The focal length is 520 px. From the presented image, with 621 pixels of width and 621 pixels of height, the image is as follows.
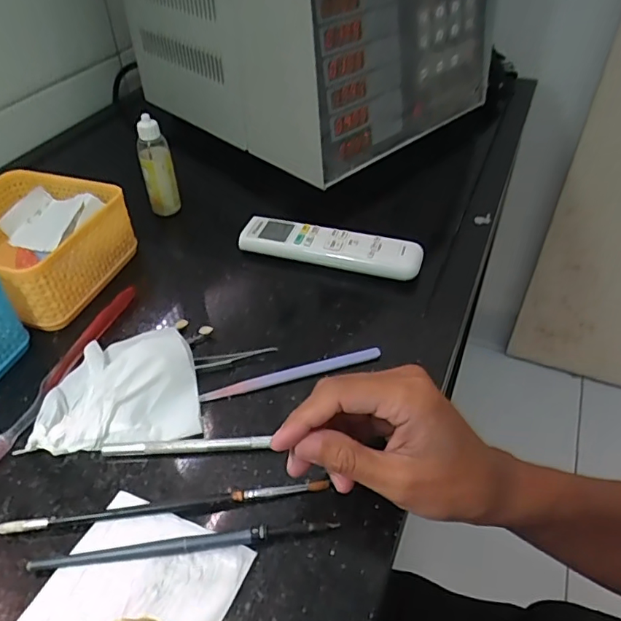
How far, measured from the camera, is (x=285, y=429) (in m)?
0.27

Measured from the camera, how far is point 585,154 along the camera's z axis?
1.05 metres

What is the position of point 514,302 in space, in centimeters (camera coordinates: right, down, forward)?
(53.6, -2.2, 135.9)

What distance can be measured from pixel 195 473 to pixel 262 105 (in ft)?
1.29

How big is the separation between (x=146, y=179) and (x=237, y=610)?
43.0 cm

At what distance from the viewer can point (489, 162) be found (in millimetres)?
784

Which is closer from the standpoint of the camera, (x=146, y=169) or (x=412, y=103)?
(x=146, y=169)

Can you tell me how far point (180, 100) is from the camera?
666 millimetres

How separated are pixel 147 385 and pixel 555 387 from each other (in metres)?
1.24

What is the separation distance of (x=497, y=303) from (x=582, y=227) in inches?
11.86

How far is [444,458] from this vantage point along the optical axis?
27.1 centimetres

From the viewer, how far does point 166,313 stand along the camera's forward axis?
435mm

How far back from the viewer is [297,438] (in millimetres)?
272

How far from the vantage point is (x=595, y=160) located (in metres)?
1.05

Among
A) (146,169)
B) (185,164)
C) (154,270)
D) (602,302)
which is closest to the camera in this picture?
(154,270)

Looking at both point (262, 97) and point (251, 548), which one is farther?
point (262, 97)

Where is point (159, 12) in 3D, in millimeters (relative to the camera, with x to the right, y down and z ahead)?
(-173, -341, 591)

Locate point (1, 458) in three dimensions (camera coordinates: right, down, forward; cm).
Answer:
(-19.9, 9.5, 33.3)

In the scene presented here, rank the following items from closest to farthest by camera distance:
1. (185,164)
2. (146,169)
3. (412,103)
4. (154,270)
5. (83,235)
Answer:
(83,235), (154,270), (146,169), (412,103), (185,164)

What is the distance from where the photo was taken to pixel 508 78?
835mm

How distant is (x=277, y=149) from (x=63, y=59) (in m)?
0.56

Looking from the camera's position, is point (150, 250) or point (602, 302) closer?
point (150, 250)
